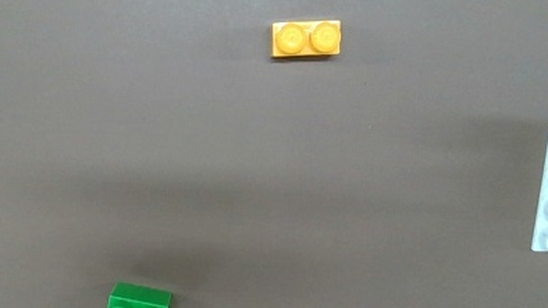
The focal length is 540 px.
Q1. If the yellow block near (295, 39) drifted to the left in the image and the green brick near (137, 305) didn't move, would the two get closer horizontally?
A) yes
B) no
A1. A

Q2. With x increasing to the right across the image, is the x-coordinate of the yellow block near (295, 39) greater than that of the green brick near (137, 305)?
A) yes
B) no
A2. A

